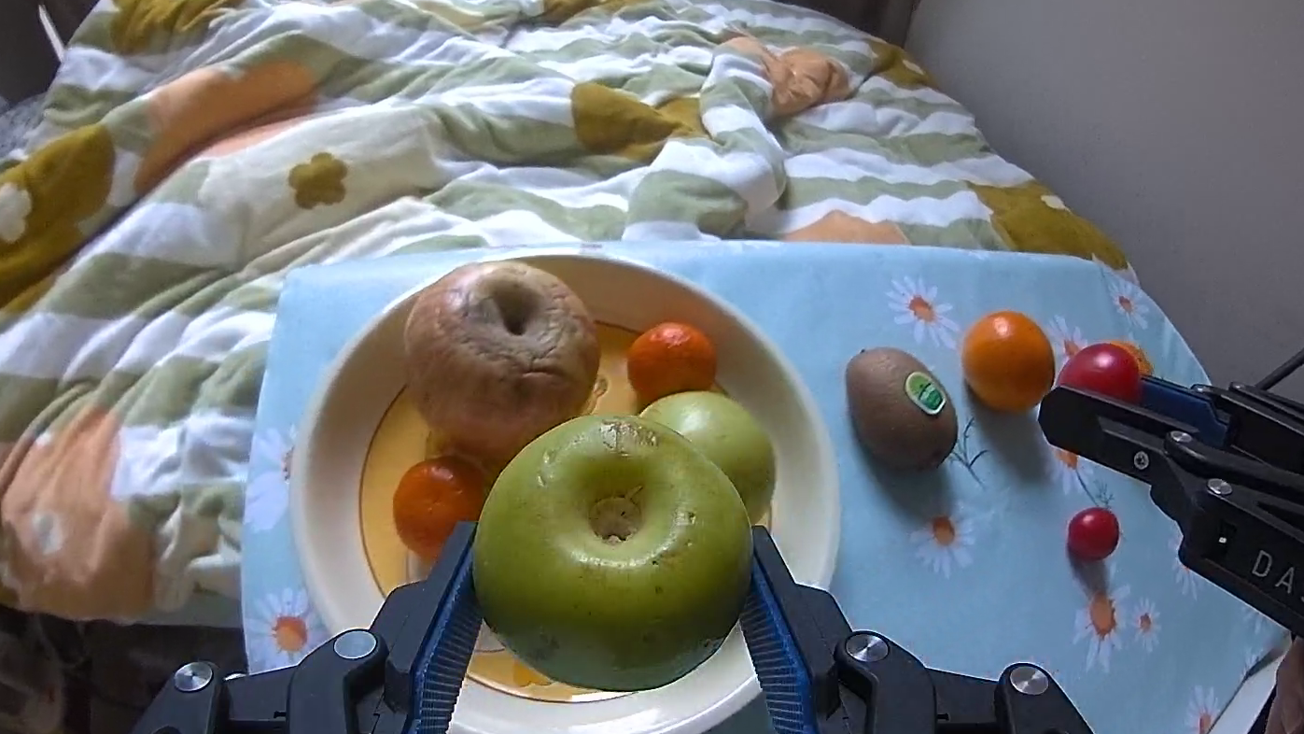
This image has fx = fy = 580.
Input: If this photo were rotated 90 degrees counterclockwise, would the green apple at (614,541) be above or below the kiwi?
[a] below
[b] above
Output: [a]
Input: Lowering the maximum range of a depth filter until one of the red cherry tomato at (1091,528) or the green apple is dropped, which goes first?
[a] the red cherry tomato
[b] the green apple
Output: [a]
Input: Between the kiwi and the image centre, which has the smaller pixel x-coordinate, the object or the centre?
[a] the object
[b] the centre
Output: [b]
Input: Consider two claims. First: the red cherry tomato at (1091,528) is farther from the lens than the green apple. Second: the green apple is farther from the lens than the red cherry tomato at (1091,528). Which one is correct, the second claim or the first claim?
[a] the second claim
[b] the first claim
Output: [b]
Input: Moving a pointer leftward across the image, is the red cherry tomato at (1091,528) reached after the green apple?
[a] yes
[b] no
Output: [b]
